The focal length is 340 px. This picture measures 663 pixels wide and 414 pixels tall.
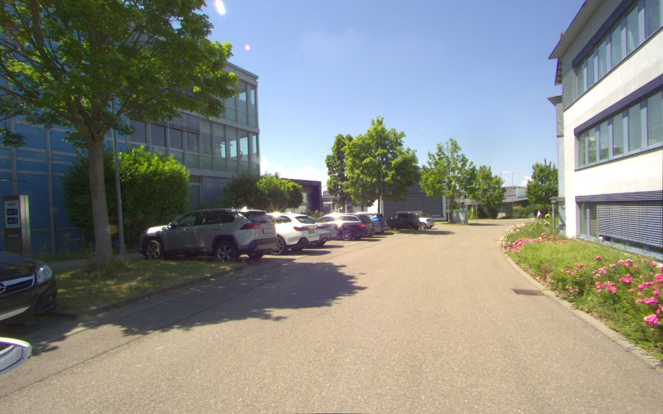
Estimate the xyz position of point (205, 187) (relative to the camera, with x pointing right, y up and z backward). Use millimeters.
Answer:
(-8227, 1615, -22009)

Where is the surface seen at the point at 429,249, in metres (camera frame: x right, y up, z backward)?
(4.18, -1.52, -14.61)

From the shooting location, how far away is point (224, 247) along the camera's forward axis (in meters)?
9.99

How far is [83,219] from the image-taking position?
41.2ft

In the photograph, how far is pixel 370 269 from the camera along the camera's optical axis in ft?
31.0

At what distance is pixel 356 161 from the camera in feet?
88.9

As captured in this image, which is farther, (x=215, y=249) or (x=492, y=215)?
(x=492, y=215)

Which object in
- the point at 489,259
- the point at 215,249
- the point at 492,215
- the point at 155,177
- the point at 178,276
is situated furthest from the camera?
the point at 492,215

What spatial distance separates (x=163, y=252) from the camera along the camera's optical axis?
10716 millimetres

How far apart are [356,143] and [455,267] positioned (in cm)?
1767

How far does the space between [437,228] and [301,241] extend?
23.0 m

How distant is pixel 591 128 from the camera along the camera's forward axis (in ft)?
50.1

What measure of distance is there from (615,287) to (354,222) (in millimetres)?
14014

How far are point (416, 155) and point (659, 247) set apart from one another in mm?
16755

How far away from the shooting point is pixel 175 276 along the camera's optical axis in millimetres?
7300

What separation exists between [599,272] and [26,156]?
730 inches

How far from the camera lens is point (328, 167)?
32.1m

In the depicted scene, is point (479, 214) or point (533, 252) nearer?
point (533, 252)

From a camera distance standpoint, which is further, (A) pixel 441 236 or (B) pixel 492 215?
(B) pixel 492 215

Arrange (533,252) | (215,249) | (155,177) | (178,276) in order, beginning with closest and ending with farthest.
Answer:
(178,276)
(533,252)
(215,249)
(155,177)

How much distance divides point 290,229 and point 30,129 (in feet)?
37.4

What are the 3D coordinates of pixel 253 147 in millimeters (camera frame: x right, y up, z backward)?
(-6255, 5060, -27006)

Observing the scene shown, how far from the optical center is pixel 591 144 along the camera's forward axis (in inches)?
611
